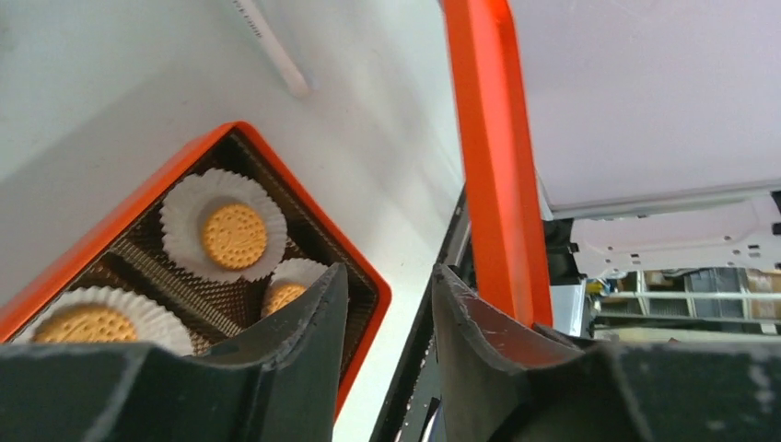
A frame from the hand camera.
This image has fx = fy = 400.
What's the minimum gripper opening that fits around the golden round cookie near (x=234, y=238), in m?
0.048 meters
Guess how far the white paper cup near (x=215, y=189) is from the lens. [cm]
It's roughly 28.1 centimeters from the lens.
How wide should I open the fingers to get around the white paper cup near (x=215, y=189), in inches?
3.5 inches, roughly.
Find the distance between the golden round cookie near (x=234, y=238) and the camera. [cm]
Roughly 28.9 centimeters from the viewpoint.
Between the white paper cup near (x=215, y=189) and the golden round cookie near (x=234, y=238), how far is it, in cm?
Looks like 3.8 centimeters.
